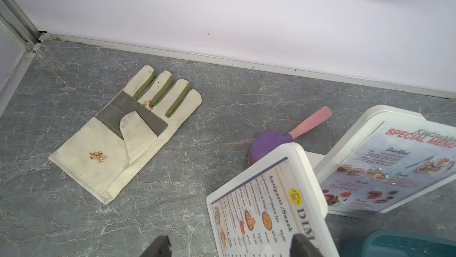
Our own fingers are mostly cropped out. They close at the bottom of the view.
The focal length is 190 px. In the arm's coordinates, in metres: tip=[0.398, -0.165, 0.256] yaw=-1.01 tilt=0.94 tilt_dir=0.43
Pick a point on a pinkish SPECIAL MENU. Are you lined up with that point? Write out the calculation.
Pinkish SPECIAL MENU: at (409, 160)
Going straight down, the gripper lands at: (201, 240)
Error right in the image ≈ 0.239 m
Error up in the image ≈ 0.081 m
Image right, in the arm's axes = (cos(yaw), sin(yaw)) = (cos(-1.01), sin(-1.01)) = (0.532, -0.847)
Image up, in the arm's axes = (-sin(yaw), cos(yaw)) = (0.847, 0.532)
Move = error right × image right + error up × image up = 0.239 × (0.532, -0.847) + 0.081 × (0.847, 0.532) = (0.196, -0.159) m
Target = tip + move = (0.398, -0.165) + (0.196, -0.159) = (0.594, -0.324) m
Length of the move = √(0.196² + (-0.159)²) = 0.252 m
Lined up (within 0.02 m)? 0.252 ≥ 0.02, so no
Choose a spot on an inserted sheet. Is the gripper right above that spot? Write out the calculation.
Inserted sheet: at (258, 229)
Going straight down, the gripper lands at: (201, 240)
Error right in the image ≈ 0.056 m
Error up in the image ≈ 0.011 m
Image right, in the arm's axes = (cos(yaw), sin(yaw)) = (cos(-1.01), sin(-1.01)) = (0.532, -0.847)
Image up, in the arm's axes = (-sin(yaw), cos(yaw)) = (0.847, 0.532)
Move = error right × image right + error up × image up = 0.056 × (0.532, -0.847) + 0.011 × (0.847, 0.532) = (0.039, -0.042) m
Target = tip + move = (0.398, -0.165) + (0.039, -0.042) = (0.437, -0.207) m
Length of the move = √(0.039² + (-0.042)²) = 0.057 m
Lined up (within 0.02 m)? 0.057 ≥ 0.02, so no
